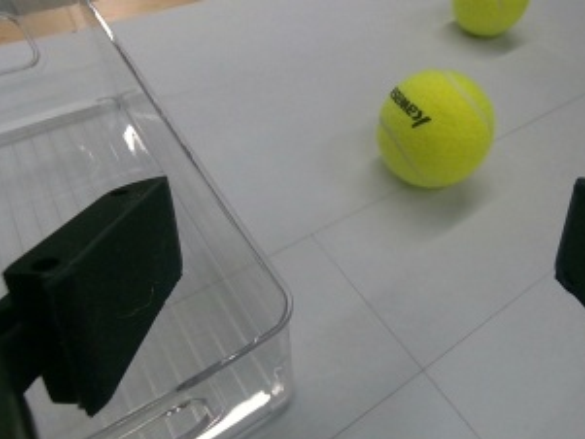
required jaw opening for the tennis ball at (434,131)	2.4in
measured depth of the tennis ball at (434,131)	8.6in
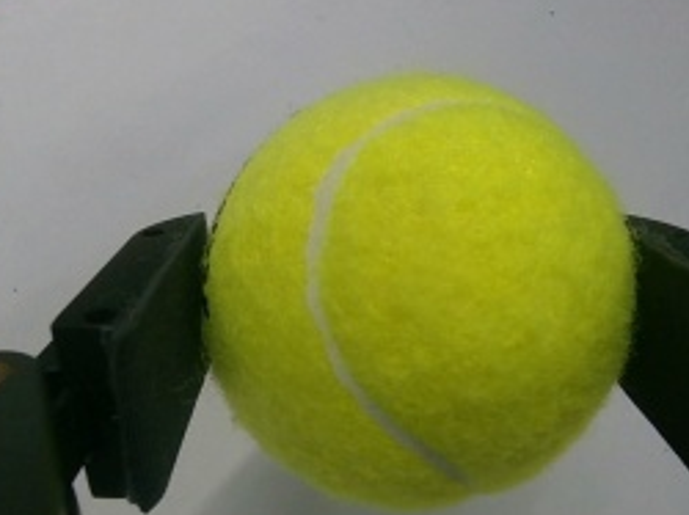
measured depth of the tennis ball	3.1in
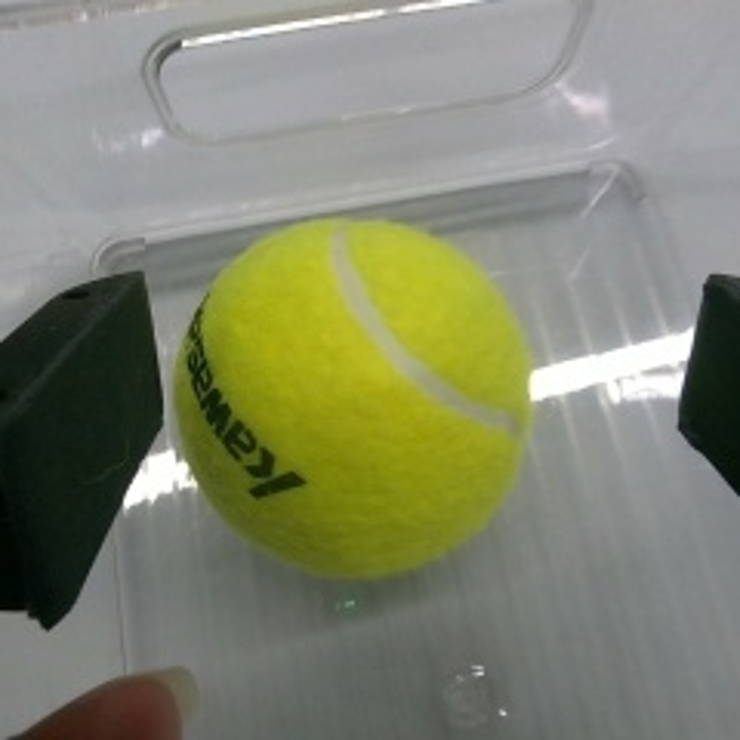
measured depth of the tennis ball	3.8in
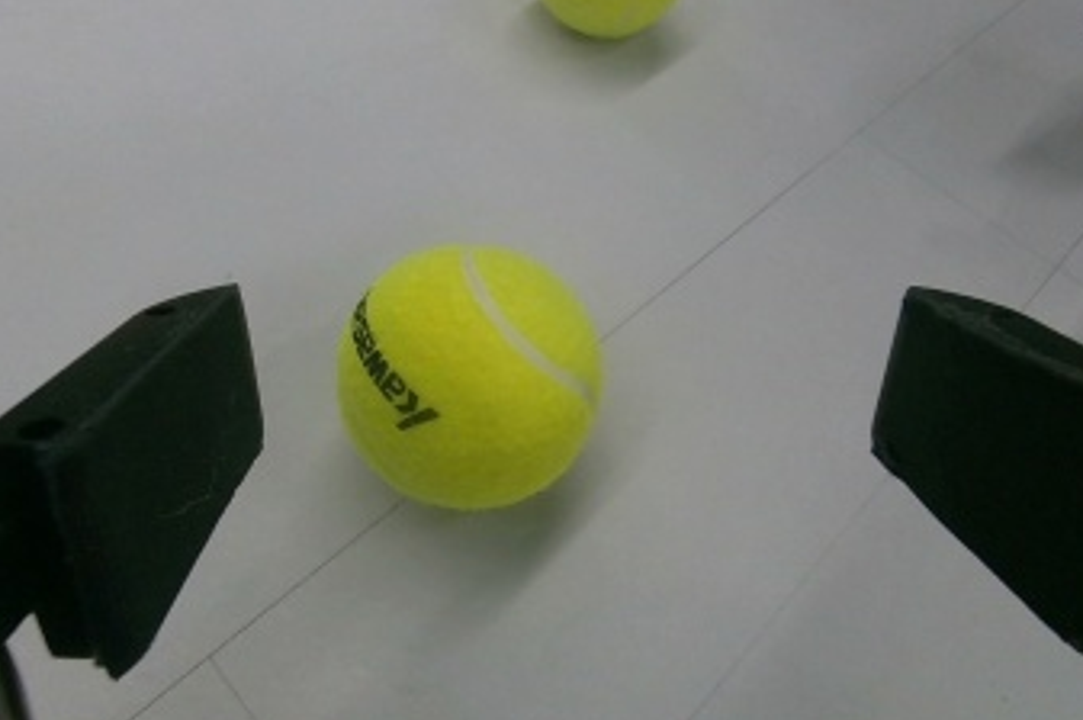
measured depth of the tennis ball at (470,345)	5.9in
